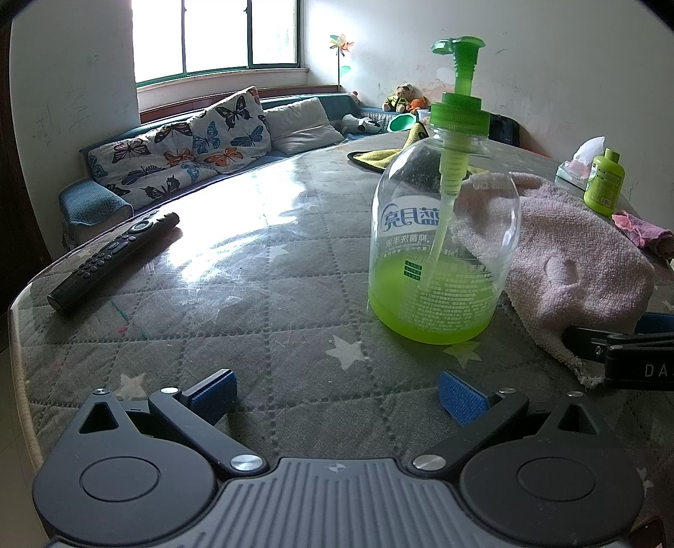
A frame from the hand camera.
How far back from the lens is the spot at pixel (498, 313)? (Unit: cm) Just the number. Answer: 19.2
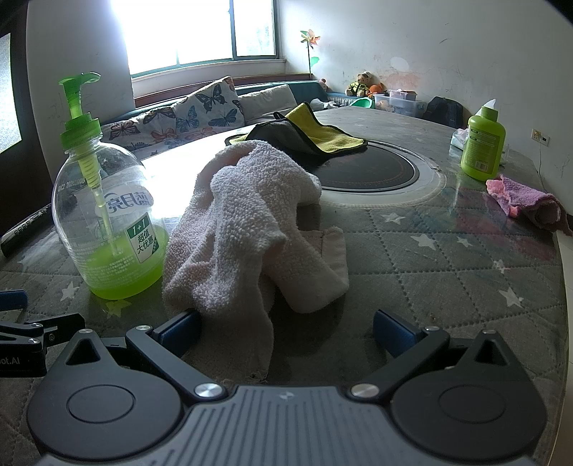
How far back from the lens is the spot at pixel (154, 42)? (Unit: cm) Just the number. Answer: 173.4
